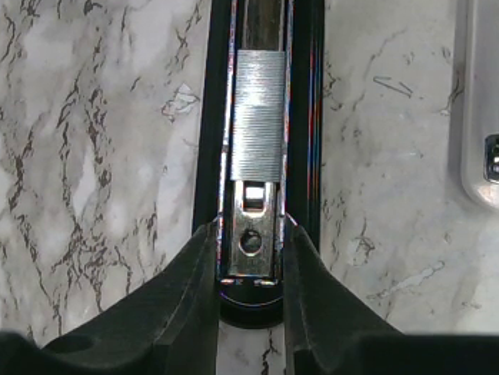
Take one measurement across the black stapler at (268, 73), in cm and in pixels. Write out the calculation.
Physical size: about 3.1 cm
Edge pixels: (206, 72), (323, 74)
Apparent size = sqrt((323 - 206)^2 + (74 - 72)^2) = 117 px
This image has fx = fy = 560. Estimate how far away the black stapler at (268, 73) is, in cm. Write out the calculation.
Distance from the camera = focal length * physical size / apparent size = 560 * 3.1 / 117 = 14.8 cm
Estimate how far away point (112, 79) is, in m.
0.171
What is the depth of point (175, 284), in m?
0.102
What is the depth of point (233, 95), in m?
0.140
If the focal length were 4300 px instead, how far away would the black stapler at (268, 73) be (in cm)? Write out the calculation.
Distance from the camera = focal length * physical size / apparent size = 4300 * 3.1 / 117 = 113.9 cm
